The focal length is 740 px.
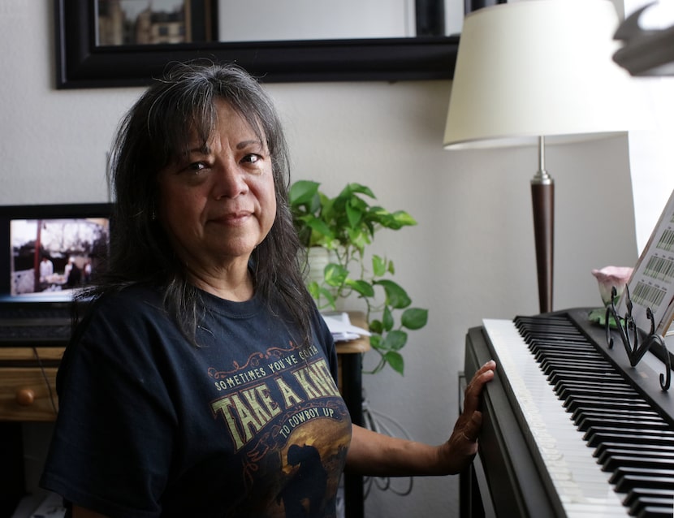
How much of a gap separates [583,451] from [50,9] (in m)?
1.85

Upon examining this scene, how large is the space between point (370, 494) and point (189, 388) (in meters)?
1.26

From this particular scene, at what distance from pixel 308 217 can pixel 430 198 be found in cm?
38

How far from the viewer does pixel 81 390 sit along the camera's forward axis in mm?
873

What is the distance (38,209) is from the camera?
184 centimetres

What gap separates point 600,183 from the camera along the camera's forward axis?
1912 millimetres

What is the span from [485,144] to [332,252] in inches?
18.4

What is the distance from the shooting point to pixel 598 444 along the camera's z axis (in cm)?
71

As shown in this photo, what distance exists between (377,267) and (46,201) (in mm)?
929

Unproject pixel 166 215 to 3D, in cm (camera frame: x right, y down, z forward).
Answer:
(-24, -6, 105)

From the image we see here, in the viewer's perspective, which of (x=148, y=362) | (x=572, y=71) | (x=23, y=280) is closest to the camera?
(x=148, y=362)

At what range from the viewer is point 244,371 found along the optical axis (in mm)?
995

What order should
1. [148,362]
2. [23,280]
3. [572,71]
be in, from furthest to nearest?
[23,280] > [572,71] > [148,362]

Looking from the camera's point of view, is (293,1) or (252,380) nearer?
(252,380)

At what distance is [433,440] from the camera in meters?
2.03

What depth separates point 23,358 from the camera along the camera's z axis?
61.1 inches

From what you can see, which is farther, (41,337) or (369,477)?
(369,477)

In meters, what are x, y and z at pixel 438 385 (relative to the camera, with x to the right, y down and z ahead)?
(0.28, 0.35, 2.02)

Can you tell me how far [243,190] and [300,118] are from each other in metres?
0.98

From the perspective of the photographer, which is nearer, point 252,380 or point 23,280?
point 252,380

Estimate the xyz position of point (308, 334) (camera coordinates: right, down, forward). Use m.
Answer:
(-0.04, 0.12, 1.15)

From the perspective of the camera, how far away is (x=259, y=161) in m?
1.07

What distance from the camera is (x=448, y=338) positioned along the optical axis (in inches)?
78.8
